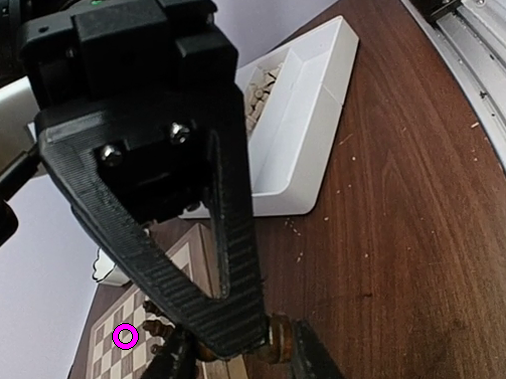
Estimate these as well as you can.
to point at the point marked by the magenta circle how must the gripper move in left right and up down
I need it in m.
0.152 m left, 0.279 m down
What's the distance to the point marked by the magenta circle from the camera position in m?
Roughly 0.382 m
